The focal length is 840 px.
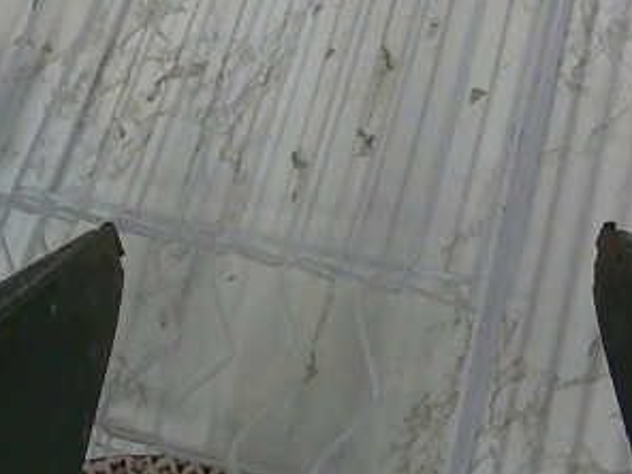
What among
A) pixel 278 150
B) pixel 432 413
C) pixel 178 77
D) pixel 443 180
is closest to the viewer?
pixel 432 413

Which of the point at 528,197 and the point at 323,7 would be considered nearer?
the point at 528,197

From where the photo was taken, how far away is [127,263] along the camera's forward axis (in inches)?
17.57

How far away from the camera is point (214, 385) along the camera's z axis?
409 millimetres

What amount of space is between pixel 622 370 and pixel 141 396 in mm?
321

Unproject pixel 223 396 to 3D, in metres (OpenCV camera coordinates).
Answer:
(-0.043, 0.073, 0.405)

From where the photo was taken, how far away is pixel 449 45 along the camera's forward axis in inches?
16.02

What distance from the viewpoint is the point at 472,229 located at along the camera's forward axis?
1.243ft

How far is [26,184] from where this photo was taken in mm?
488

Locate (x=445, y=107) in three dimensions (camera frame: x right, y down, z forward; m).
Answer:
(0.063, -0.063, 0.399)

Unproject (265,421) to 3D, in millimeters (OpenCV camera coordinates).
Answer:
(-22, 83, 394)

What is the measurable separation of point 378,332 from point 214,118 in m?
0.150

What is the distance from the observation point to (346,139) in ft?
1.362

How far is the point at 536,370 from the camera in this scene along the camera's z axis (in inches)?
13.91

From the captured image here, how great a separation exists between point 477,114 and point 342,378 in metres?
0.138

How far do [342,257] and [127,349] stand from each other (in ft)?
0.398

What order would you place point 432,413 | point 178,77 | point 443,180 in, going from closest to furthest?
1. point 432,413
2. point 443,180
3. point 178,77

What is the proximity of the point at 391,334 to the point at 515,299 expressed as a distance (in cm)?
5.8

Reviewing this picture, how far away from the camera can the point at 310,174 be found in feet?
1.371

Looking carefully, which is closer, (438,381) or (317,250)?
(438,381)

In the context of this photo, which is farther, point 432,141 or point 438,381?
point 432,141

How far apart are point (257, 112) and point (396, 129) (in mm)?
79

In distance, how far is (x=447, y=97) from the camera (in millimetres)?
400
